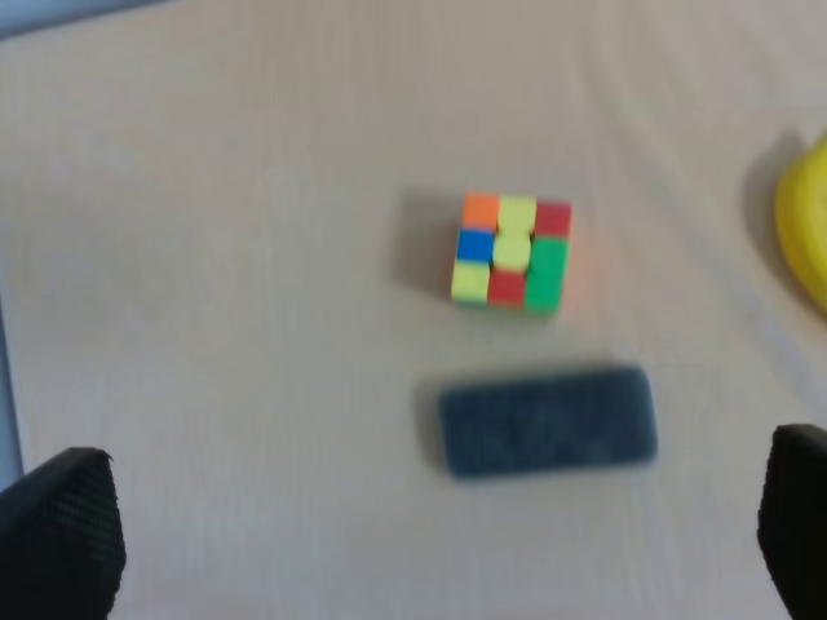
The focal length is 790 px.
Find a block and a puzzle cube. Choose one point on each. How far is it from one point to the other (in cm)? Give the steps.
Block: at (474, 246), depth ≈ 39.5 cm
Puzzle cube: at (512, 244), depth ≈ 39.4 cm
Gap in the image plane ≈ 1.9 cm
Depth gap = 39.5 - 39.4 = 0.1 cm
Straight-line distance = √(gap in the image plane² + depth gap²) = √(1.9² + 0.1²) = 1.9 cm
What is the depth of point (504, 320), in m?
0.450
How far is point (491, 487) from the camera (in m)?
0.445
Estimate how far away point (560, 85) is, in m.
0.454
